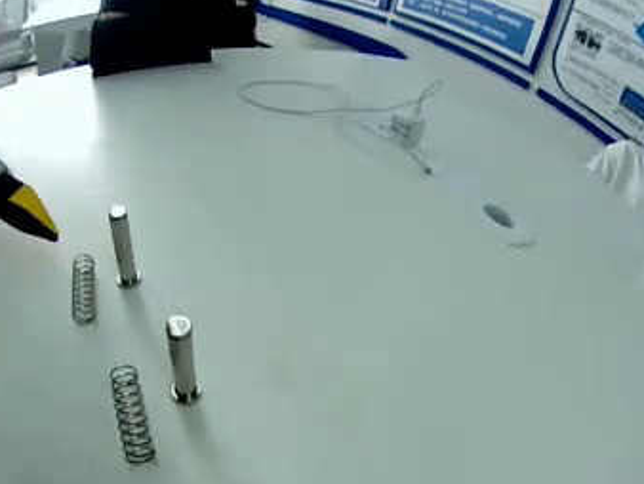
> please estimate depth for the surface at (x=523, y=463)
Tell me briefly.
20.0 cm or so.
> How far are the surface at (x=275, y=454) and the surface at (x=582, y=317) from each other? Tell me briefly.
Close to 32.5 cm.
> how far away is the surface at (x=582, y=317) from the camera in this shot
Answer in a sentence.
I'd estimate 33.3 cm.
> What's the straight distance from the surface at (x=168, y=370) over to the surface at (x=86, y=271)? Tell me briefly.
Best guess: 10.3 cm.
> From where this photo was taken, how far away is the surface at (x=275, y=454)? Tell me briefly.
Around 17.9 cm.
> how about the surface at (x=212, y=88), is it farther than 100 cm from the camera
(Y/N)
N
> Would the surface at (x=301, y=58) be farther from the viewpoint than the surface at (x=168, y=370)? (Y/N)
Y
